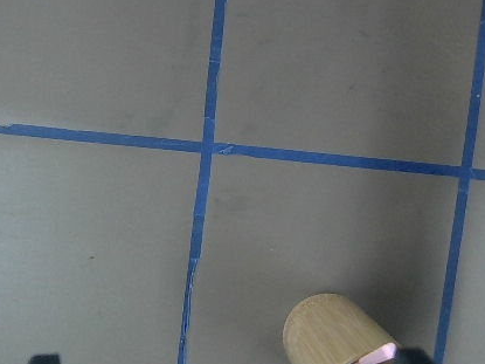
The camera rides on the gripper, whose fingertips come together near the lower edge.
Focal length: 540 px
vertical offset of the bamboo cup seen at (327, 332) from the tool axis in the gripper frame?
down: 0.101 meters

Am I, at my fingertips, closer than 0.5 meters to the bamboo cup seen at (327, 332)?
yes

